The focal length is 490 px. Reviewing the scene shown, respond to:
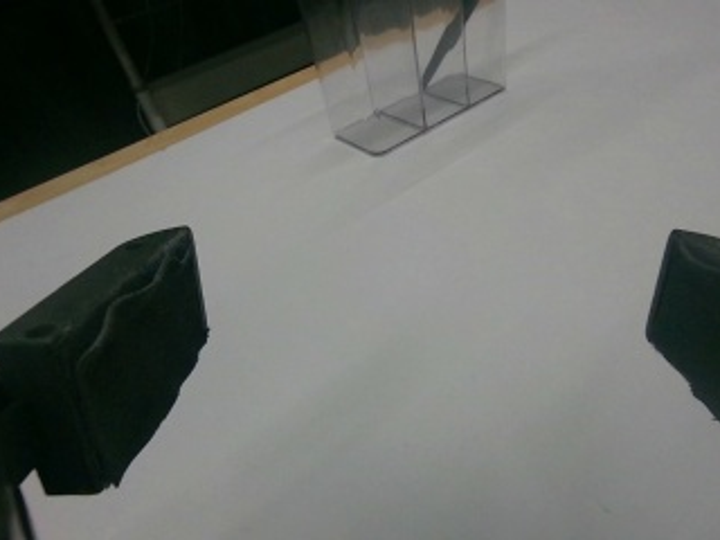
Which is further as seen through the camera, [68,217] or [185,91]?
[185,91]

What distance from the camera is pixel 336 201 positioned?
0.972ft

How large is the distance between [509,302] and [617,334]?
0.144 feet

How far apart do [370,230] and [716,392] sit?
0.203 metres

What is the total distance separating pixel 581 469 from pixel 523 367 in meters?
0.042

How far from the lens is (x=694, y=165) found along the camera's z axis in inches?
9.75

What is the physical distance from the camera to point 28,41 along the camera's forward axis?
1.350 meters

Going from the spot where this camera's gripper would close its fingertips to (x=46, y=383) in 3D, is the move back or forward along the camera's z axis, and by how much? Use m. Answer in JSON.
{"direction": "back", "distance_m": 0.042}

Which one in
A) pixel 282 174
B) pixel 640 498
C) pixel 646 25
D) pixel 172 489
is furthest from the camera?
pixel 646 25

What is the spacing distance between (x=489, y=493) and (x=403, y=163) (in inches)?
8.50

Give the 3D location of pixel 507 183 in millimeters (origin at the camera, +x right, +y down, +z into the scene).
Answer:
(84, -49, 272)

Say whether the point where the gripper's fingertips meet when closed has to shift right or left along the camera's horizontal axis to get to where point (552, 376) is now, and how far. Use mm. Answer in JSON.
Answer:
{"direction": "right", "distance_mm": 58}

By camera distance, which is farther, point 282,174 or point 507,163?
point 282,174

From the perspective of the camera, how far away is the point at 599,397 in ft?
0.535

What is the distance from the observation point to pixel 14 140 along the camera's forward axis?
1.420 meters

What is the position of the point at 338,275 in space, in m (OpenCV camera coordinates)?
(-0.010, 0.003, 0.243)

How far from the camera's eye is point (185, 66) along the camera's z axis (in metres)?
1.675

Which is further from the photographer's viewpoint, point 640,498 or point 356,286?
point 356,286

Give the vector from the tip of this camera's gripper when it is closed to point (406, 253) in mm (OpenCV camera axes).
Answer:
(12, -4, 138)

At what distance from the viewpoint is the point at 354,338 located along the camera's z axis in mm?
209

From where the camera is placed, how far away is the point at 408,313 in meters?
0.213

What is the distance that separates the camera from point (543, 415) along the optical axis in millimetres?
163

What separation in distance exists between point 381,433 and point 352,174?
189 mm

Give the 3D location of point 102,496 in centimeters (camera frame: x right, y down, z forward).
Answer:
(-9.1, 8.0, 17.9)

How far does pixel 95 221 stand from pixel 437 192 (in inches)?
9.10

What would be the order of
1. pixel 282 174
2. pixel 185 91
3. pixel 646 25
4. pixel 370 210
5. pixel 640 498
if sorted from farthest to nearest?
pixel 185 91 > pixel 646 25 > pixel 282 174 > pixel 370 210 > pixel 640 498

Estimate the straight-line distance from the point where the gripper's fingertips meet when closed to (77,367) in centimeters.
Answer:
6.6
